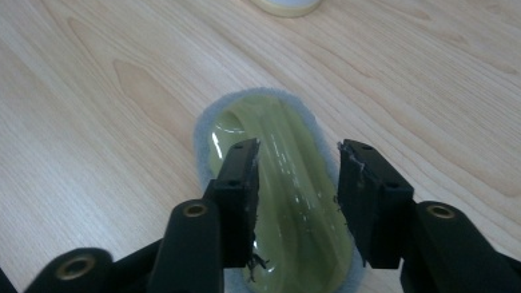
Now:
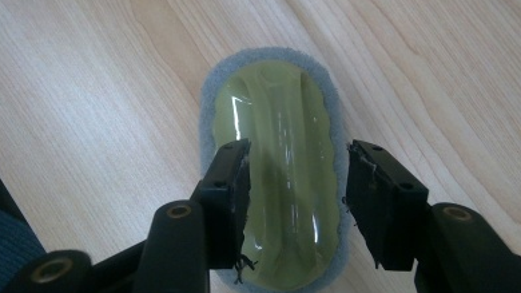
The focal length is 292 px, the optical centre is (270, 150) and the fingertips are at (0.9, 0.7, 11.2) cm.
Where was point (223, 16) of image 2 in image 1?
[201, 78]
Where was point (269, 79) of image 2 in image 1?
[255, 105]
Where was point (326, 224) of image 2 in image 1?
[335, 231]
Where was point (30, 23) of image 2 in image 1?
[30, 115]
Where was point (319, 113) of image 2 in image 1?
[303, 131]
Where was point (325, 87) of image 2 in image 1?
[301, 111]
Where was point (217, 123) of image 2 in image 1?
[213, 159]
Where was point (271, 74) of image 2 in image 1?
[255, 101]
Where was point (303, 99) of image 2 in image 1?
[288, 120]
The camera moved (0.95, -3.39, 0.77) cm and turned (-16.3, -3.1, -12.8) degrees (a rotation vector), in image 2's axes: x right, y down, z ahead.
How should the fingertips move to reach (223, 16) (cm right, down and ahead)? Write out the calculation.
In image 1: (201, 78)
Lens distortion: small
With the camera's turn undone = (201, 78) rotated by (16.3, 3.1, 12.8) degrees = (239, -32)
Shift in y = -32 − 16 = -48 px
Pixels from centre = -32 − 150 = -182 px
Depth = (focal length × move down − pixels from centre × move ahead) ÷ shift = (292 × (-3.39) − (-182) × 0.77) ÷ (-48) = (-989.88 − (-140.14)) ÷ (-48) = -849.74 ÷ (-48) = 17.7 cm
Right of the camera = (x − centre x) × depth ÷ focal length = (223 − 270) × 17.7 ÷ 292 = -2.8 cm
Down from the camera = (y − centre y) × depth ÷ focal length = (16 − 150) × 17.7 ÷ 292 = -8.1 cm
From the fingertips = (right, down, depth) − fingertips = (-2.8, -8.1, 17.7) − (0.9, 0.7, 11.2) = (-3.7, -8.8, 6.5) cm
Between the fingers? no
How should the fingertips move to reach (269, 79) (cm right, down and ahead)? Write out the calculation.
In image 1: (255, 105)
Lens distortion: small
With the camera's turn undone = (255, 105) rotated by (16.3, 3.1, 12.8) degrees = (291, 14)
Shift in y = 14 − 79 = -65 px
Pixels from centre = 14 − 150 = -136 px
Depth = (focal length × move down − pixels from centre × move ahead) ÷ shift = (292 × (-3.39) − (-136) × 0.77) ÷ (-65) = (-989.88 − (-104.72)) ÷ (-65) = -885.16 ÷ (-65) = 13.6 cm
Right of the camera = (x − centre x) × depth ÷ focal length = (269 − 270) × 13.6 ÷ 292 = 0.0 cm
Down from the camera = (y − centre y) × depth ÷ focal length = (79 − 150) × 13.6 ÷ 292 = -3.3 cm
From the fingertips = (right, down, depth) − fingertips = (0.0, -3.3, 13.6) − (0.9, 0.7, 11.2) = (-0.9, -4.0, 2.4) cm
Between the fingers? no
